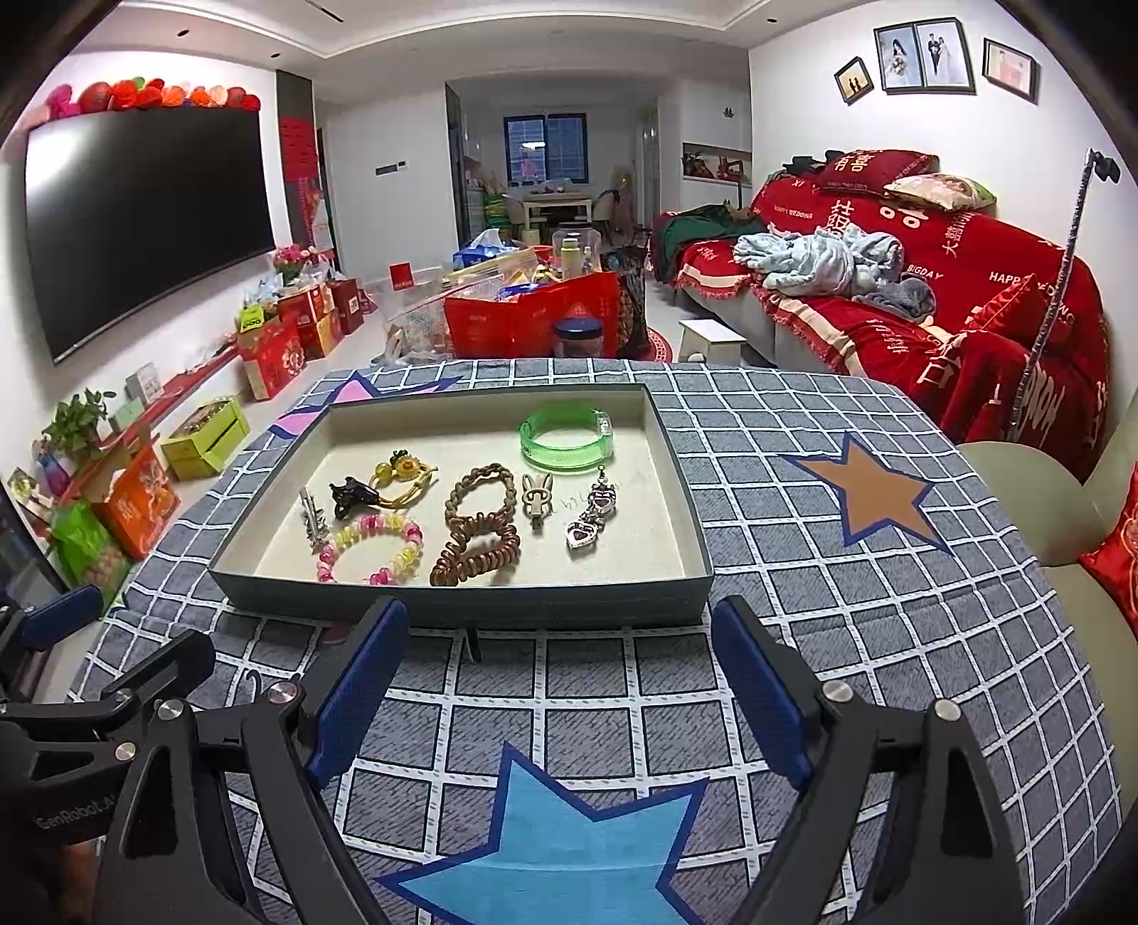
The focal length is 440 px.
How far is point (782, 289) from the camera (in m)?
1.268
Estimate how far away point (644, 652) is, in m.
0.202
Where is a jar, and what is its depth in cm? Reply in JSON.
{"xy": [578, 335], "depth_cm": 74.9}
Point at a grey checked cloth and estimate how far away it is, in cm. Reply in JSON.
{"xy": [626, 714], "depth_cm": 17.6}
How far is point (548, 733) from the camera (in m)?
0.171
